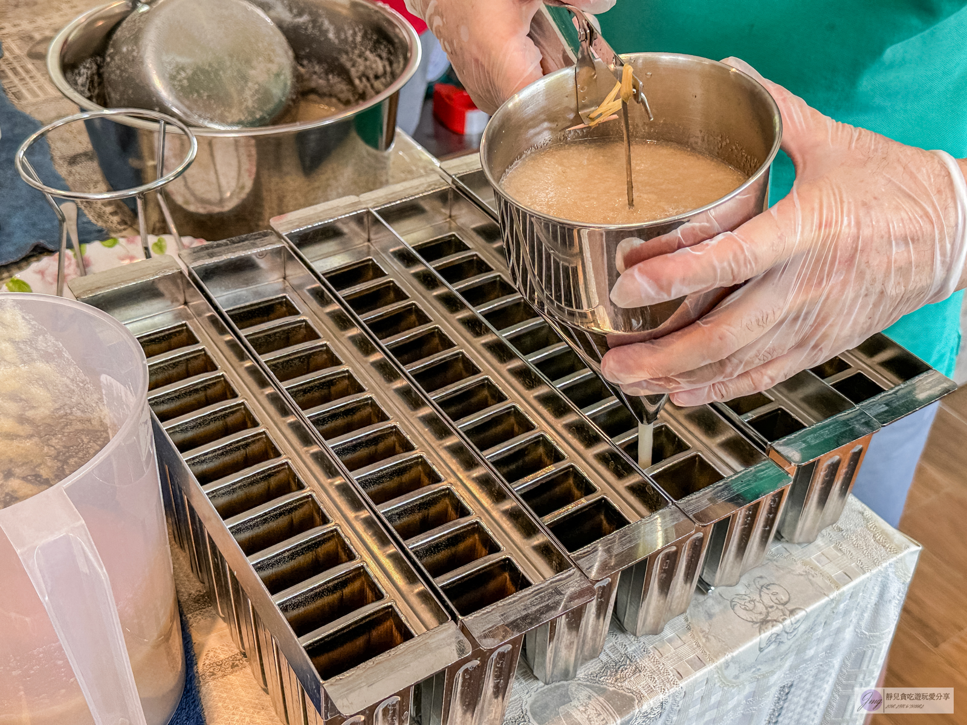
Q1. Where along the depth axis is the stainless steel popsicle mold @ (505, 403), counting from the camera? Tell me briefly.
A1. Roughly 68.4 cm.

